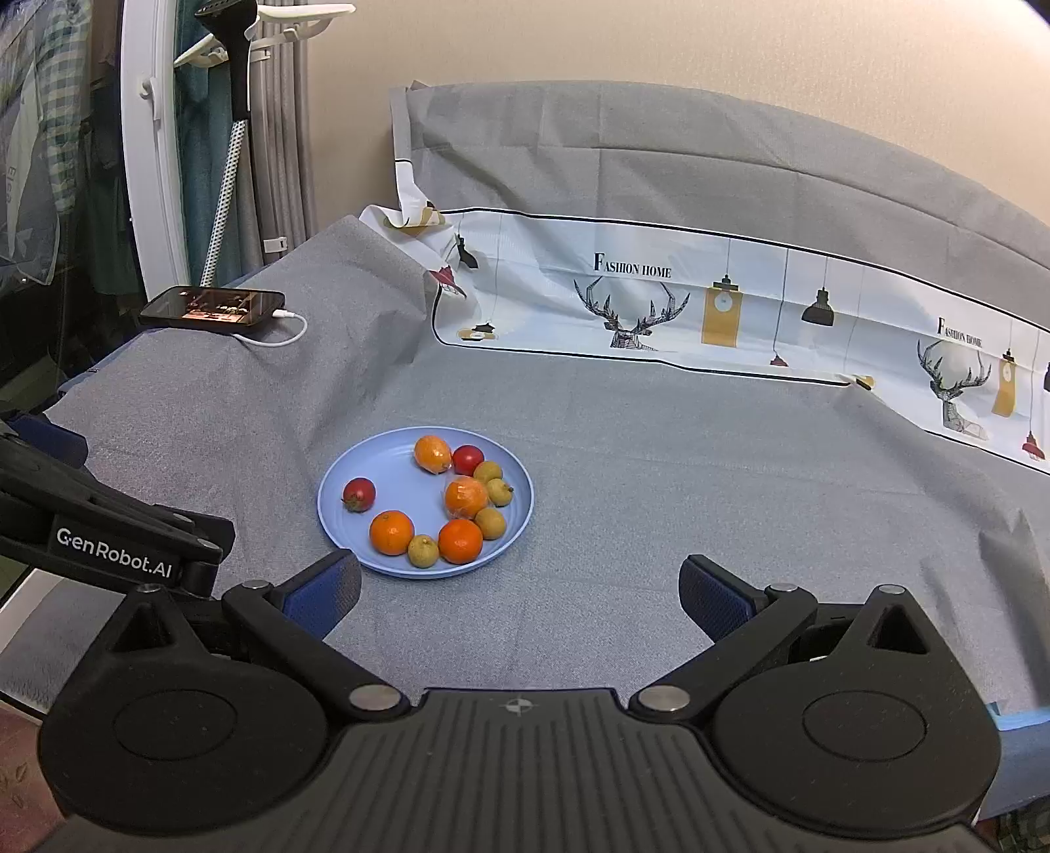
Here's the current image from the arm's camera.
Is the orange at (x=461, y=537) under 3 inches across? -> Yep
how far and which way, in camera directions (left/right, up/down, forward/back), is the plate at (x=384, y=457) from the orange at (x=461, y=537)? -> Left by 3.6 inches, up by 2.4 inches, forward by 4.1 inches
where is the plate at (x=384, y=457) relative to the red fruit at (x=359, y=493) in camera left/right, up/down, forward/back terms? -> Right by 0.2 inches, up by 1.2 inches, forward by 2.6 inches
